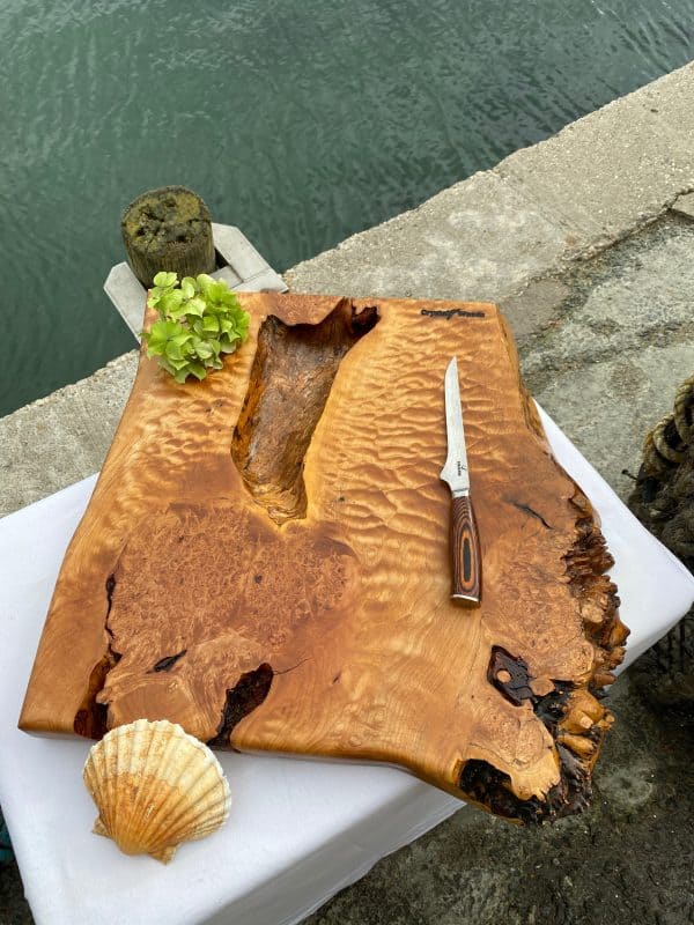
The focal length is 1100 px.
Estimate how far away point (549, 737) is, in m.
0.952
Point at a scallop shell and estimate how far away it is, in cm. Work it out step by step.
Location: (155, 787)
Endpoints: (89, 753), (222, 822)
Span in pixels = sqrt((222 - 89)^2 + (822 - 753)^2) = 150 px
Physical span ≈ 12.9 cm
Distance from the camera = focal length * physical span / span in pixels = 1100 * 12.9 / 150 = 94.6 cm
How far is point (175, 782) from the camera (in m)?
0.942
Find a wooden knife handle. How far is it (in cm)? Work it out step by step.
Location: (465, 554)
Endpoints: (462, 497), (469, 606)
Span in pixels = sqrt((469 - 462)^2 + (606 - 497)^2) = 109 px
Physical span ≈ 10.2 cm
Distance from the camera = focal length * physical span / span in pixels = 1100 * 10.2 / 109 = 102.9 cm
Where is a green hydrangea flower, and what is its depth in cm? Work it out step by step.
Location: (193, 324)
Endpoints: (183, 382), (201, 273)
Span in pixels = sqrt((201 - 183)^2 + (382 - 273)^2) = 110 px
Physical span ≈ 11.9 cm
Distance from the camera = focal length * physical span / span in pixels = 1100 * 11.9 / 110 = 119.0 cm
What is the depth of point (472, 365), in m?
1.189
